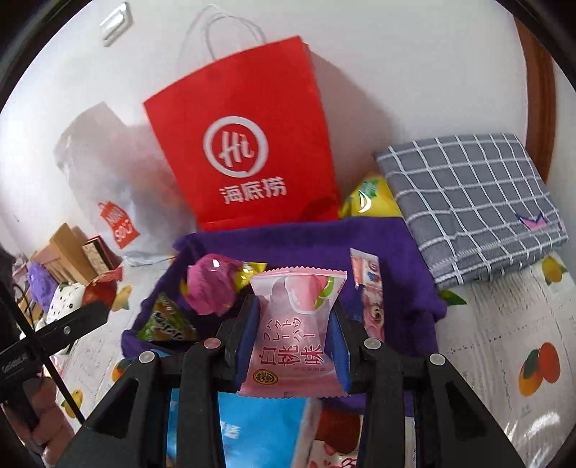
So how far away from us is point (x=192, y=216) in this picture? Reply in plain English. Around 36.8 cm.
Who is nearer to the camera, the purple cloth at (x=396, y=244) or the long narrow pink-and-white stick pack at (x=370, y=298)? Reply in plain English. The long narrow pink-and-white stick pack, it seems.
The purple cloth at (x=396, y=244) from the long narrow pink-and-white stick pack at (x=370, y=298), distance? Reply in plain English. Somewhere around 8.7 cm.
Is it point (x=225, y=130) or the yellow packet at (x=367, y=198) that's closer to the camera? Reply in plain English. That would be point (x=225, y=130).
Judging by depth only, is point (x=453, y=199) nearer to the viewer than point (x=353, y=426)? nope
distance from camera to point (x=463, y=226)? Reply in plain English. It's about 21.2 cm away.
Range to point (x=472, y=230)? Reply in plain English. 20.5 cm.
